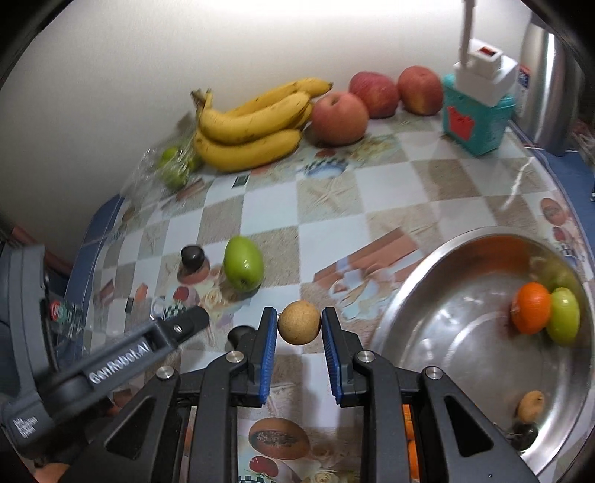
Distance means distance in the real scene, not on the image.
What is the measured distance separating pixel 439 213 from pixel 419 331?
112 mm

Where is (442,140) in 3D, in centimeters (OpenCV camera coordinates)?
(18.7, -14.7, 22.1)

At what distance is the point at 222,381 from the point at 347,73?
413mm

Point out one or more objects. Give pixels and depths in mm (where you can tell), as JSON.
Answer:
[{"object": "green fruit", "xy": [564, 315]}, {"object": "small round tan fruit", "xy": [298, 322], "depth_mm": 121}]

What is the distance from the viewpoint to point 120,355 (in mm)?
74

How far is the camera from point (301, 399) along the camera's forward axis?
0.507 feet

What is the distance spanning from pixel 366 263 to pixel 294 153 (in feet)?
0.613

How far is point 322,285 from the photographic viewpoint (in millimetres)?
192

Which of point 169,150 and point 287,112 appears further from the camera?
point 169,150

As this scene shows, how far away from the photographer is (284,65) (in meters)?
0.274

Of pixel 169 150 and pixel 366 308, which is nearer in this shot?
pixel 366 308

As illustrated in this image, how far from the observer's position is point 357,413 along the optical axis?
137 mm

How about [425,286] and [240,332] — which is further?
[240,332]

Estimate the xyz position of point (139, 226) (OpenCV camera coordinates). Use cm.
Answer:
(-28.0, -5.2, 33.6)

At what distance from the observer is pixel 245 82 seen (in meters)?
0.298

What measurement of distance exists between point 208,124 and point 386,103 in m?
0.250

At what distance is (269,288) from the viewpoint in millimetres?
207

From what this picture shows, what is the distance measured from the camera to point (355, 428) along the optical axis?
0.428 ft
